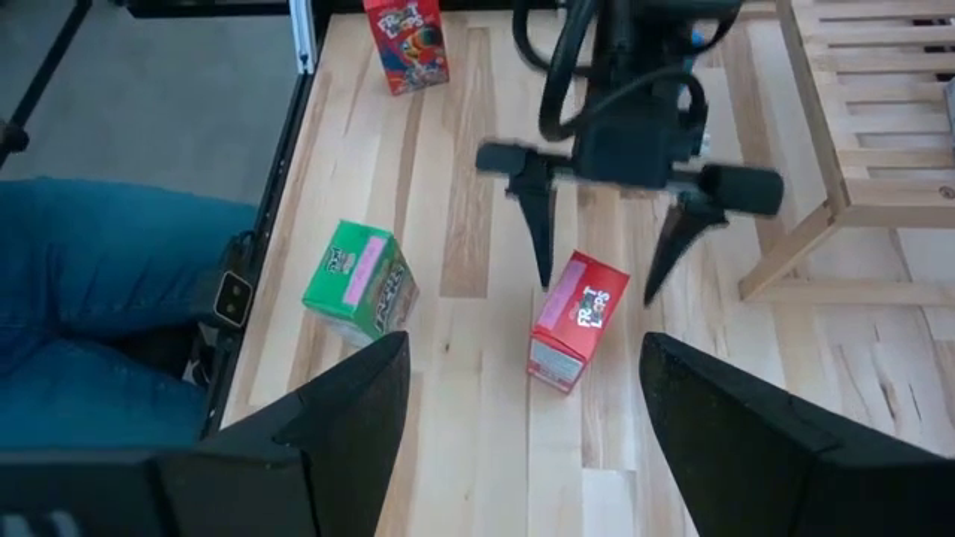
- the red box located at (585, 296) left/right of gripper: right
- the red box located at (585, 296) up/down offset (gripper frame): 7.6 cm down
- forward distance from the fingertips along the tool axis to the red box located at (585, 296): 20.9 cm
